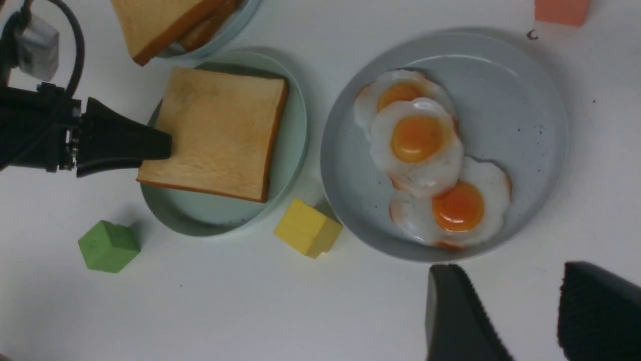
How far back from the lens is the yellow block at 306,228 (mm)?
350 mm
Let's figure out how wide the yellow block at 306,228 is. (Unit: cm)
4.6 cm
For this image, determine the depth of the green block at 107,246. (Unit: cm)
42.5 cm
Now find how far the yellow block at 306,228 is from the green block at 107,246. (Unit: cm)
20.5 cm
